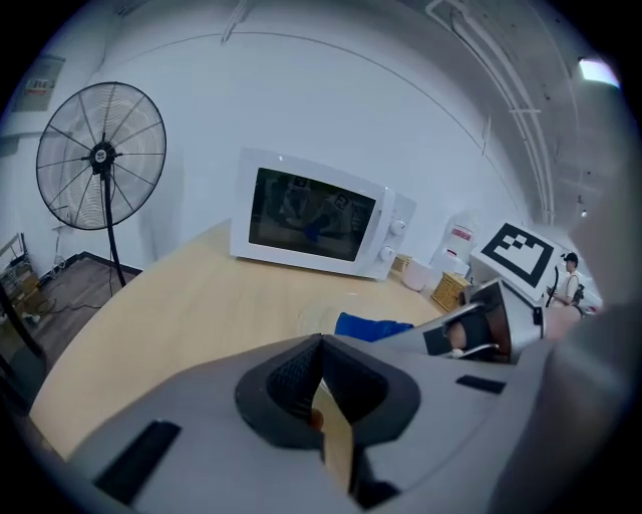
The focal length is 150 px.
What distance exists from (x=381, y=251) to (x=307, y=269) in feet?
0.674

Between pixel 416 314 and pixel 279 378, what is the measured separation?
1.269 ft

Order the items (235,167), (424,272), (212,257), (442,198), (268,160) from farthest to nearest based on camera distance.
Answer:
(442,198) > (235,167) > (424,272) > (212,257) > (268,160)

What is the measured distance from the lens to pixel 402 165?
94.5 centimetres

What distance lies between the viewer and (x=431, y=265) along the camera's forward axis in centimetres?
136.6

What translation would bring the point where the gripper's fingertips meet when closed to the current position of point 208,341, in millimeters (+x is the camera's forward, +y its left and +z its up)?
(42, 150, -50)

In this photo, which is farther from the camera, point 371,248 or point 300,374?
point 371,248

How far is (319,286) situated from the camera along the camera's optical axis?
1.131ft

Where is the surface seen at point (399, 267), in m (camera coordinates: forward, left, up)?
(0.594, -0.332, -0.031)

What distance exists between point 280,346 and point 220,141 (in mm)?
1172

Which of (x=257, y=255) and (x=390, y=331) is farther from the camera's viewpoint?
(x=257, y=255)

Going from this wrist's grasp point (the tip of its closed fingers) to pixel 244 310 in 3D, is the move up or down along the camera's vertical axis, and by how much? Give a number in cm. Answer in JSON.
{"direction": "down", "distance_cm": 2.7}

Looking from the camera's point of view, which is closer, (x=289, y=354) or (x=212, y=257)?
(x=289, y=354)

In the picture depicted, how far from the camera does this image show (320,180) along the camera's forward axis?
295 millimetres

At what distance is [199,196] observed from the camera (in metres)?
0.813

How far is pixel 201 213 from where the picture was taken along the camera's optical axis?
0.864m

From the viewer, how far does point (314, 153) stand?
0.835 meters

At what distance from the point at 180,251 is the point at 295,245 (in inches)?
11.85

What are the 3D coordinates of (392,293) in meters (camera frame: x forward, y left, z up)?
(0.407, -0.207, -0.096)

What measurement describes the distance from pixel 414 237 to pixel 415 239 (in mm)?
28

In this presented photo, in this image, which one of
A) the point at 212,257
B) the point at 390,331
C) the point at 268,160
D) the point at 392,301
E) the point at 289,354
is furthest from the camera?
the point at 392,301

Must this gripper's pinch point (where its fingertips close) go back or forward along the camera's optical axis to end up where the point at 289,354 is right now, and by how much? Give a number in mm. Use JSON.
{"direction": "back", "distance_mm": 33}

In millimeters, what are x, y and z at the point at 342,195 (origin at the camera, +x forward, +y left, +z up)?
(317, -48, 144)

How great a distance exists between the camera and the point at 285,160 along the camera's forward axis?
10.46 inches

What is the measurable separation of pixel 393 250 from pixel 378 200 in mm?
140

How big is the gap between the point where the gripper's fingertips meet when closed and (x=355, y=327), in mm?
51

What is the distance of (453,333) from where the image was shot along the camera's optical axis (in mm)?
84
